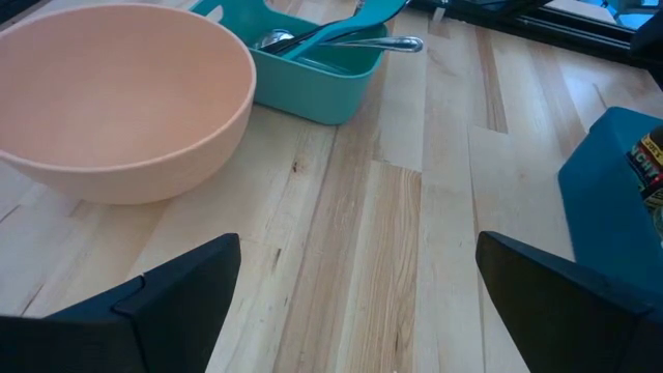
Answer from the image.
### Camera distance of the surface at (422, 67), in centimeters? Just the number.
37.5

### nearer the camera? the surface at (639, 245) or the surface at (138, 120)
surface at (639, 245)

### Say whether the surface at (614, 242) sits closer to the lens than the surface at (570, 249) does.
yes

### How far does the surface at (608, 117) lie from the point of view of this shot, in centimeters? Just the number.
26.9

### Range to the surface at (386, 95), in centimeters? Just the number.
33.6

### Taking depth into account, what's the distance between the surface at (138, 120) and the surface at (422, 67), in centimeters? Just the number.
28.9

